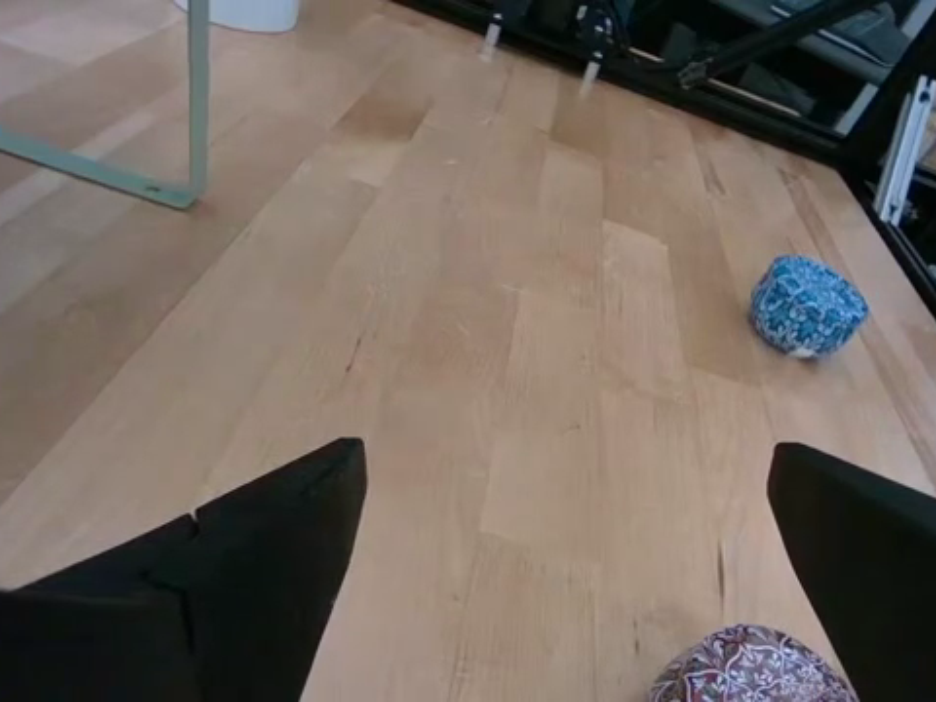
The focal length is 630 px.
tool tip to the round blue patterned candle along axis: 26 centimeters
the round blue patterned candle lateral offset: right: 16 centimeters
